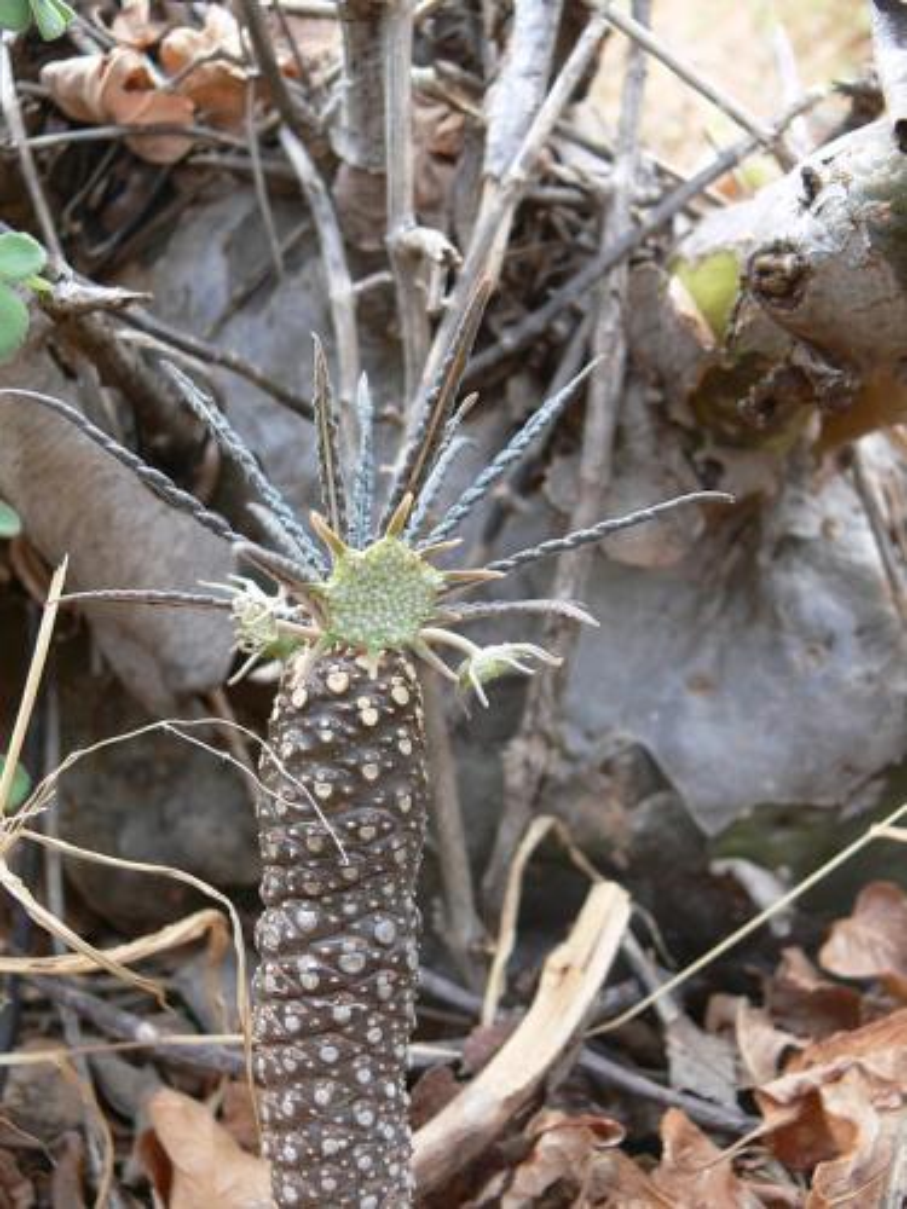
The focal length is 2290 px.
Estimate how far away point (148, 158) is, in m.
0.389
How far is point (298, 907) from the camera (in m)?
0.273
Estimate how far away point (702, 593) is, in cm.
38.5
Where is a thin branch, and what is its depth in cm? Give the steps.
Location: (625, 247)
Edge pixels: (468, 378), (825, 90)
Apparent span = sqrt((825 - 468)^2 + (378 - 90)^2) = 459 px
True span: about 7.4 cm
Distance from the camera = focal length * true span / apparent span = 2290 * 7.4 / 459 = 36.9 cm
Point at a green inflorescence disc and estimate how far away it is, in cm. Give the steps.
Location: (380, 596)
Edge pixels: (327, 632), (426, 564)
Apparent span = sqrt((426 - 327)^2 + (632 - 564)^2) = 120 px
True span: about 1.4 cm
Distance from the camera = focal length * true span / apparent span = 2290 * 1.4 / 120 = 26.7 cm
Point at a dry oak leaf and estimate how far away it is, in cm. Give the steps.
Location: (122, 100)
Edge pixels: (47, 64), (189, 139)
Apparent span = sqrt((189 - 47)^2 + (139 - 64)^2) = 161 px
True span: about 2.6 cm
Distance from the camera = focal length * true span / apparent span = 2290 * 2.6 / 161 = 37.0 cm
